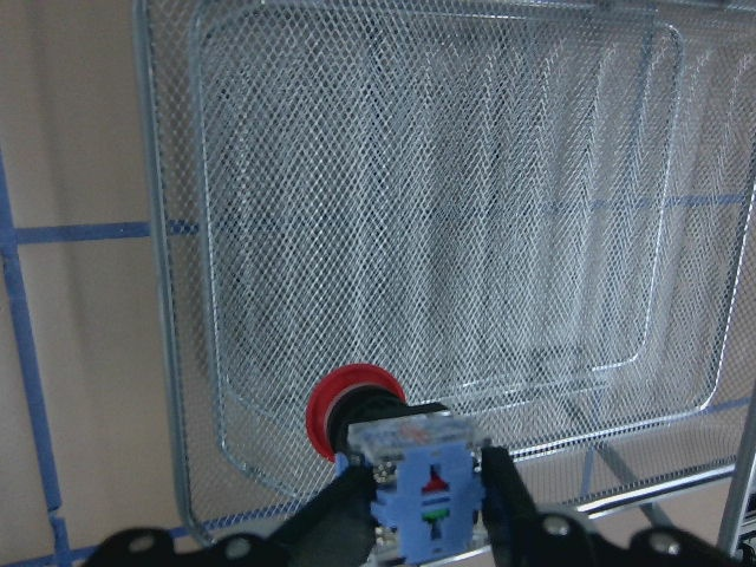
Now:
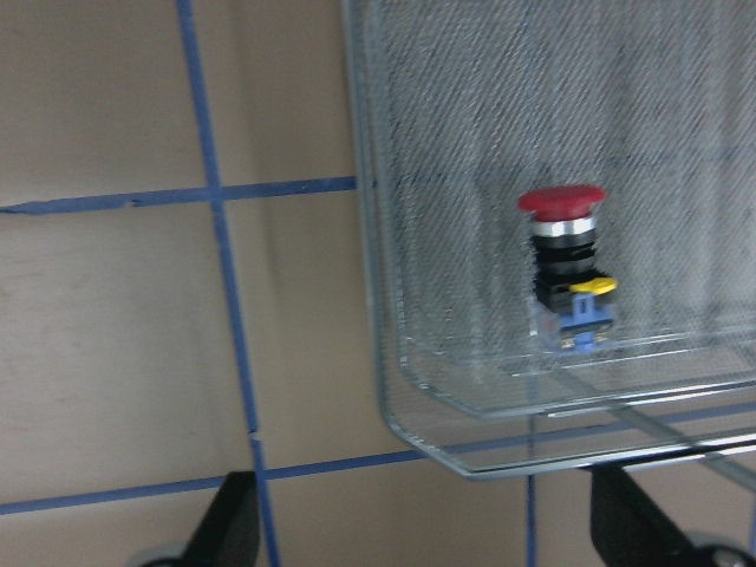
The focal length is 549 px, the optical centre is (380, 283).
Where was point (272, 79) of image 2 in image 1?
[79, 109]
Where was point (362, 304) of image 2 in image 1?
[188, 359]
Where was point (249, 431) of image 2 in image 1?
[50, 509]
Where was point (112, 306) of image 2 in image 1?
out of view
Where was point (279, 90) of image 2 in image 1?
[88, 121]
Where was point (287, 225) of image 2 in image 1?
[97, 273]
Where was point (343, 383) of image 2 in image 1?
[166, 446]
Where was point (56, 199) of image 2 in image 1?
out of view
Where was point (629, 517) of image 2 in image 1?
on the gripper
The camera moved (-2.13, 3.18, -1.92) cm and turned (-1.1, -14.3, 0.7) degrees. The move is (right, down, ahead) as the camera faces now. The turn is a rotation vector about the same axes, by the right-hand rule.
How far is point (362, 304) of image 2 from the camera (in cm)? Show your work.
In image 1: (188, 359)
Lens distortion: small
With the camera's turn undone = (188, 359) rotated by (1.1, 14.3, -0.7) degrees = (333, 346)
Disparity in y = 346 − 304 = 42 px
Pixels from centre = 346 − 283 = 63 px
Depth = (focal length × move down − pixels from centre × move ahead) ÷ disparity = (549 × 3.18 − 63 × (-1.92)) ÷ 42 = (1745.82 − (-120.96)) ÷ 42 = 1866.78 ÷ 42 = 44.4 cm
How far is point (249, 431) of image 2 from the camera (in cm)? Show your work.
In image 1: (50, 509)
Lens distortion: small
With the camera's turn undone = (50, 509) rotated by (1.1, 14.3, -0.7) degrees = (219, 477)
Disparity in y = 477 − 431 = 46 px
Pixels from centre = 477 − 283 = 194 px
Depth = (focal length × move down − pixels from centre × move ahead) ÷ disparity = (549 × 3.18 − 194 × (-1.92)) ÷ 46 = (1745.82 − (-372.48)) ÷ 46 = 2118.3 ÷ 46 = 46.1 cm
